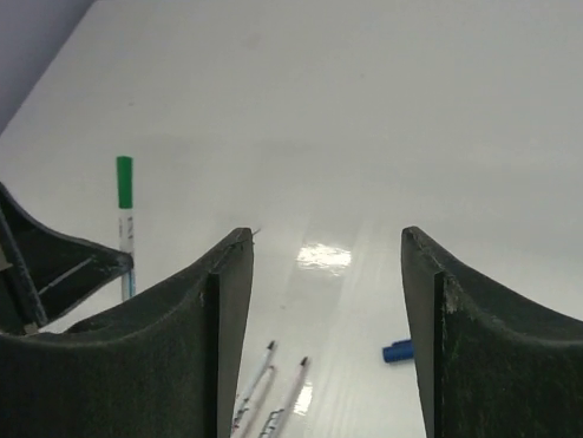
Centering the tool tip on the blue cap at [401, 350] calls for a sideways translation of 5.1 cm to the right.
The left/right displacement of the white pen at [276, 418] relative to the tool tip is 3.7 cm to the left.
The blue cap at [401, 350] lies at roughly 32.0 cm from the camera.
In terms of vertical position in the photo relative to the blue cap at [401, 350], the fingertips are further up.
